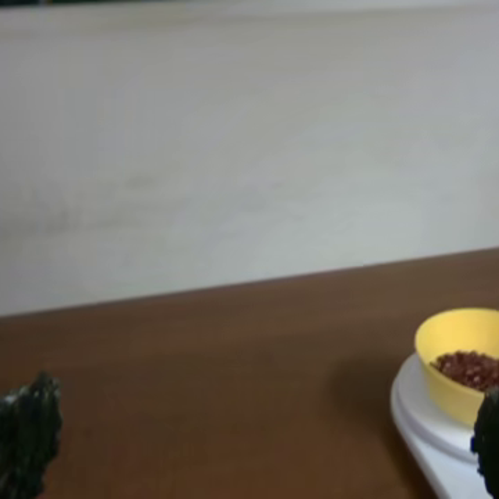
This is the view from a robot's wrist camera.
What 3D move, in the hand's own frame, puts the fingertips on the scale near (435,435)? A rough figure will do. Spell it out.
Thirteen centimetres right, then twenty-one centimetres down, then eighteen centimetres forward
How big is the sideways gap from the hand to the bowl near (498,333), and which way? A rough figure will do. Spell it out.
Twenty-one centimetres right
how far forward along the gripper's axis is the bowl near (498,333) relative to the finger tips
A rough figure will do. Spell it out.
Twenty-seven centimetres
